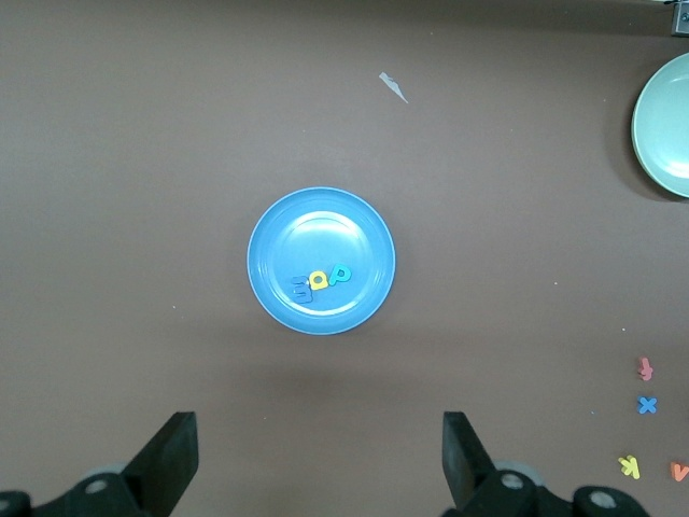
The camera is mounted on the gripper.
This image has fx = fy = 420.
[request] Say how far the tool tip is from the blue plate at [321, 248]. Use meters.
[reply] 0.420 meters
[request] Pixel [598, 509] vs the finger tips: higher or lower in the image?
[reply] lower
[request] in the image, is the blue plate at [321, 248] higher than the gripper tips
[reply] yes
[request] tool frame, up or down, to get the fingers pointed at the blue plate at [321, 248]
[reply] up
